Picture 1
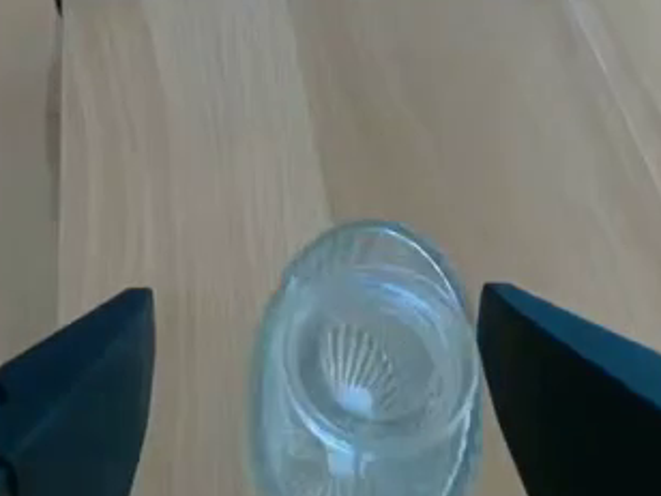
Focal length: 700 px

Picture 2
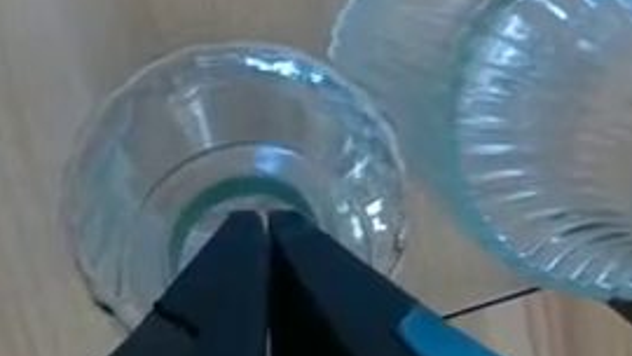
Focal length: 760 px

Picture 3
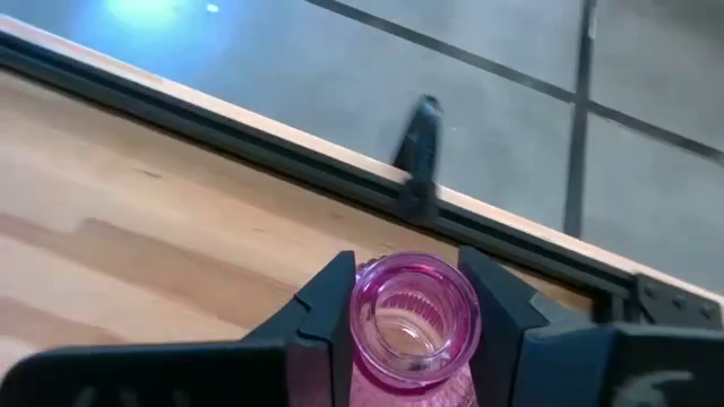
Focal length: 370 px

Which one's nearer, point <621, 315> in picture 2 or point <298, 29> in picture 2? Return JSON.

{"value": "point <298, 29> in picture 2"}

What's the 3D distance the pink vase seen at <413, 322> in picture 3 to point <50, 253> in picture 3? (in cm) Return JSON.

{"value_cm": 22.8}

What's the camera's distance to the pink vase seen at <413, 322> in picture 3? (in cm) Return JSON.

{"value_cm": 8.5}

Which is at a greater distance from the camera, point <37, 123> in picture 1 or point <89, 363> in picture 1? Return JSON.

{"value": "point <37, 123> in picture 1"}

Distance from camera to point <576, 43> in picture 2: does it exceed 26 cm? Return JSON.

{"value": false}

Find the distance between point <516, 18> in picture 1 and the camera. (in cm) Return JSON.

{"value_cm": 26.9}

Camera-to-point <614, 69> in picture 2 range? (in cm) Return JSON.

{"value_cm": 10.7}

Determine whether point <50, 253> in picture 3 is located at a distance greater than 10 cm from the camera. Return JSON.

{"value": true}

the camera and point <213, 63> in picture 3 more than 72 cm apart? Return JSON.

{"value": true}

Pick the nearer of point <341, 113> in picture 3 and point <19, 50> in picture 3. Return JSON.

{"value": "point <19, 50> in picture 3"}

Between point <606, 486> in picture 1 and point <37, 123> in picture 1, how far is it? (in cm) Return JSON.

{"value_cm": 26.4}

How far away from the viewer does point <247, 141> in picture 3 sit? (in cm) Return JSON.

{"value_cm": 25.3}

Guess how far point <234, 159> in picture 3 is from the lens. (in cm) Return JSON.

{"value_cm": 25.6}

